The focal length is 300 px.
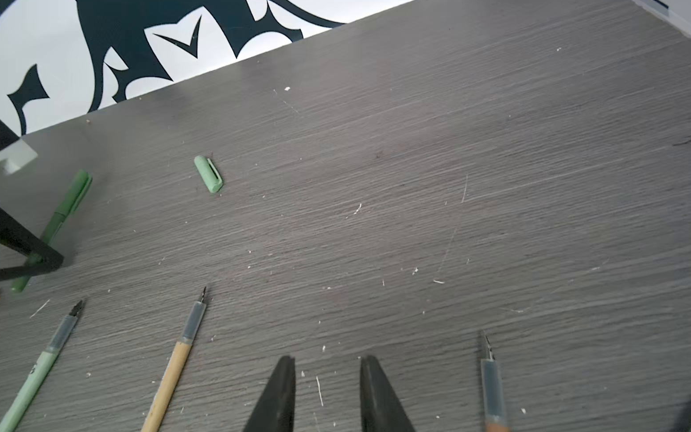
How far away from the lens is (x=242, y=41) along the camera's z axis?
18.45 inches

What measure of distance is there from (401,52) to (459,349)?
0.327 m

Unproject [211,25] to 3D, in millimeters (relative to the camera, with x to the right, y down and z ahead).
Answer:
(-213, -283, 445)

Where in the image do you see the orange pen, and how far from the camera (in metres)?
(493, 401), 0.182 metres

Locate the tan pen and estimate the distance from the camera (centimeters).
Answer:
[171,373], 22.7 centimeters

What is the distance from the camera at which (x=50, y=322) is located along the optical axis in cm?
28.8

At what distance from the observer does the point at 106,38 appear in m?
0.436

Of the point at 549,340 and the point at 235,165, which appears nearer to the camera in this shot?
the point at 549,340

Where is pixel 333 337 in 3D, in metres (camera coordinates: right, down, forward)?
(-0.010, 0.083, 0.224)

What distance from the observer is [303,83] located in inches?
15.30

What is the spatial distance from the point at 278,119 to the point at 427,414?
0.314 metres

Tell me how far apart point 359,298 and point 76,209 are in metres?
0.385

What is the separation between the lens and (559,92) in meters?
0.292

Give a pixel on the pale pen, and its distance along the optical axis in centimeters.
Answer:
(28, 391), 24.9 centimeters

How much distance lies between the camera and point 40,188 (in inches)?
15.99

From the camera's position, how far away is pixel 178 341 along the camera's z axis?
9.40 inches

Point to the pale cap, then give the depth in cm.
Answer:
(207, 173), 32.6 cm

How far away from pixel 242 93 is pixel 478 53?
307 millimetres

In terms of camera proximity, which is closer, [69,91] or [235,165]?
[235,165]

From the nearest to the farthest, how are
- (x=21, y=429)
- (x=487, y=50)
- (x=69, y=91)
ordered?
(x=21, y=429) < (x=487, y=50) < (x=69, y=91)

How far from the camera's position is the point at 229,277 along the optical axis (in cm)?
26.8
